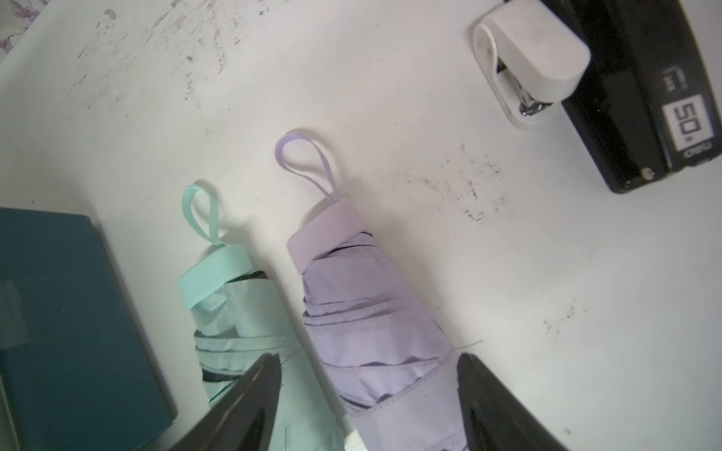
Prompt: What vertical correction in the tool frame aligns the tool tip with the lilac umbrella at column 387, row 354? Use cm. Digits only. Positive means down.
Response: 2.9

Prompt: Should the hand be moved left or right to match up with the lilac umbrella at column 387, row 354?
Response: right

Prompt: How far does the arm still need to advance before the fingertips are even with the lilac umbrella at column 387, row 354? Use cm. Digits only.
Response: 2.9

